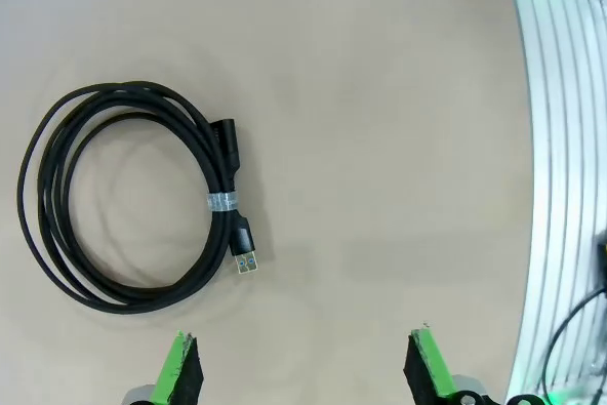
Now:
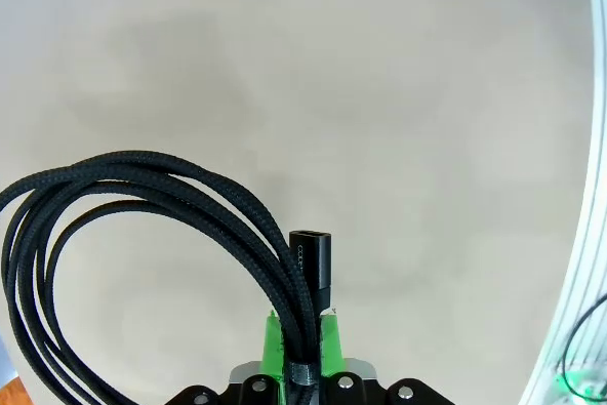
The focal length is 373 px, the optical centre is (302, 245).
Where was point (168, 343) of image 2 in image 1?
[100, 377]
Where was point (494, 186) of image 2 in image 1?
[429, 175]
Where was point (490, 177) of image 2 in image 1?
[423, 166]
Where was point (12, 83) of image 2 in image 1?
out of view
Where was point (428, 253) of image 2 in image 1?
[365, 256]
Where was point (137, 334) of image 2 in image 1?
[69, 368]
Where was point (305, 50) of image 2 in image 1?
[221, 54]
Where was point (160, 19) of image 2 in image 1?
[91, 38]
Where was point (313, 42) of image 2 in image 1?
[229, 46]
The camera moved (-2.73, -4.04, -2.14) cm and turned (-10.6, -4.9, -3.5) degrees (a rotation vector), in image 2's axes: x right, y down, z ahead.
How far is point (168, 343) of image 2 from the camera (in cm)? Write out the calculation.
In image 1: (100, 377)
Lens distortion: too large to triangulate
Depth by eye: about 31.0 cm
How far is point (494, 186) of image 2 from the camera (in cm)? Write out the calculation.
In image 1: (429, 175)
Lens distortion: too large to triangulate
Depth by eye: about 23.5 cm
